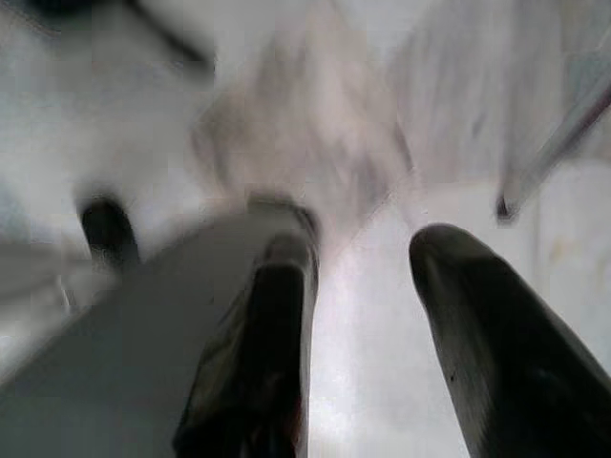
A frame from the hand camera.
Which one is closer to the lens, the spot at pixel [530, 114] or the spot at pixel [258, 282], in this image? spot at pixel [258, 282]
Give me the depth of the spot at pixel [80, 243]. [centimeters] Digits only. 60.0
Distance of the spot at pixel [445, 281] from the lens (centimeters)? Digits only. 7.8
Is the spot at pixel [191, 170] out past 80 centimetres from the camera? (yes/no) no
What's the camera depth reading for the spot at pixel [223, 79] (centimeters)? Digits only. 58.7
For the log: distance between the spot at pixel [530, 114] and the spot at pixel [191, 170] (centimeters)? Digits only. 51.9
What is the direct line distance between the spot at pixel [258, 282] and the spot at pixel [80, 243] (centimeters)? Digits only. 63.3
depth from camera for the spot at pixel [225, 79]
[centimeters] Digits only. 58.7
